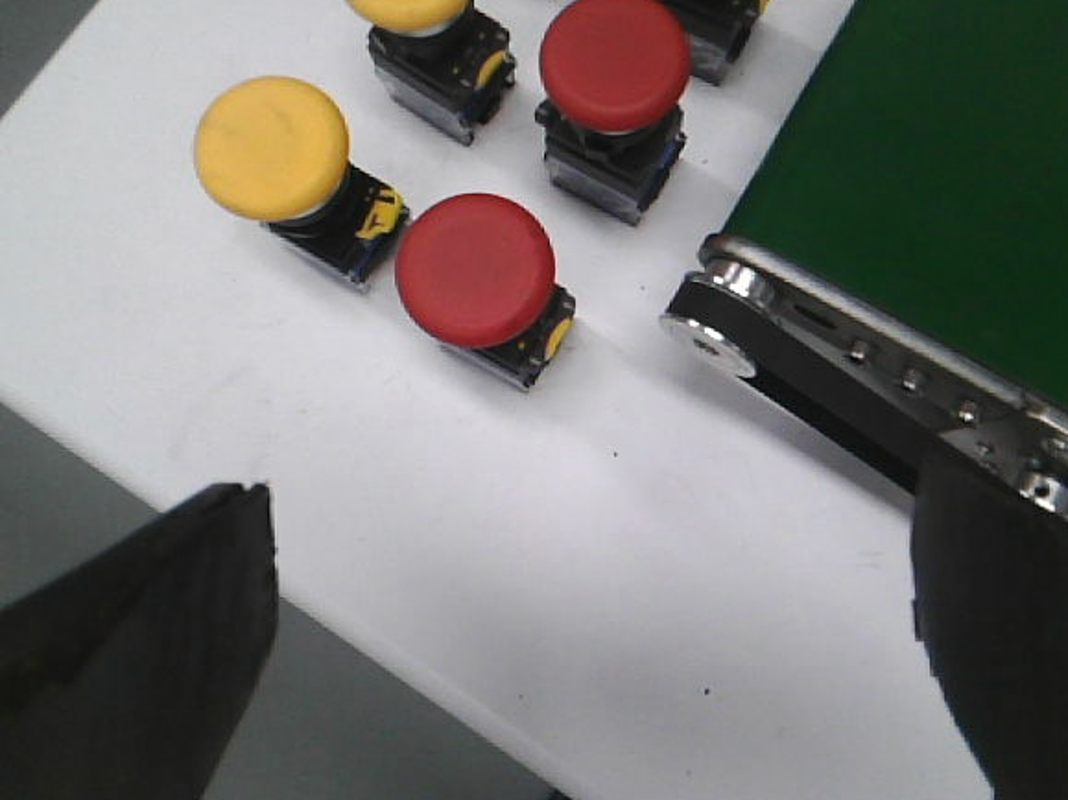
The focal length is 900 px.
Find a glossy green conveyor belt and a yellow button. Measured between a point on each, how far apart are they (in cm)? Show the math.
Glossy green conveyor belt: pixel (973, 163), depth: about 22.4 cm
Yellow button: pixel (272, 139), depth: about 22.5 cm
Offset across the image: about 17.3 cm
Depth offset = 22.5 - 22.4 = 0.1 cm
Distance = sqrt(offset across the image^2 + depth offset^2) = sqrt(17.3^2 + 0.1^2) = 17.3 cm
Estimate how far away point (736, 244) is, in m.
0.220
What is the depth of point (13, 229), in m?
0.299
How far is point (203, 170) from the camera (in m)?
0.224
